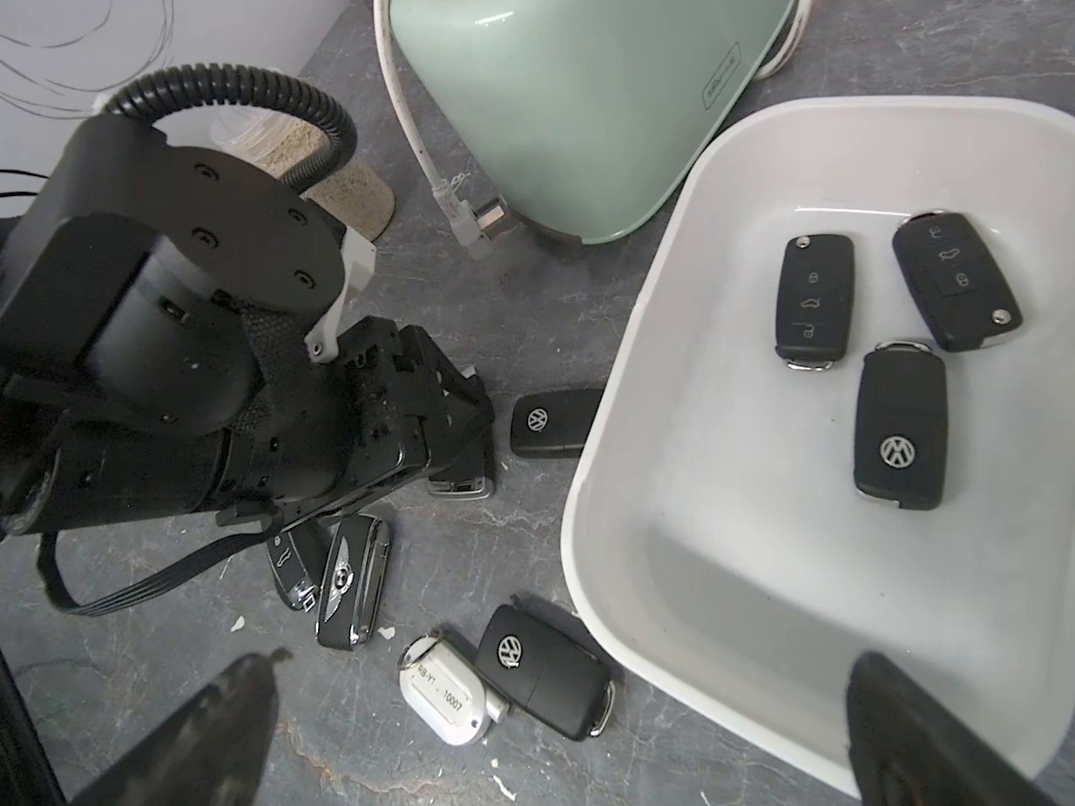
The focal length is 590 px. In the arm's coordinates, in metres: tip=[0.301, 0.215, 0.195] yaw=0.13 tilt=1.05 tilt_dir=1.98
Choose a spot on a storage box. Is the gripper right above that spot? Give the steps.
Storage box: pixel (701, 583)
Where the gripper would land: (729, 684)
Offset right in the image: about -0.017 m
Offset up in the image: about 0.038 m
Image right, in the arm's axes = (cos(yaw), sin(yaw)) = (cos(0.13), sin(0.13)) = (0.992, 0.130)
Image up, in the arm's axes = (-sin(yaw), cos(yaw)) = (-0.130, 0.992)
Move = offset right * image right + offset up * image up = -0.017 * (0.992, 0.130) + 0.038 * (-0.130, 0.992) = (-0.022, 0.035) m
New position = tip + move = (0.301, 0.215) + (-0.022, 0.035) = (0.279, 0.250) m
Distance to move = sqrt((-0.022)^2 + 0.035^2) = 0.041 m
Lined up (within 0.02 m)? 0.041 >= 0.02, so no
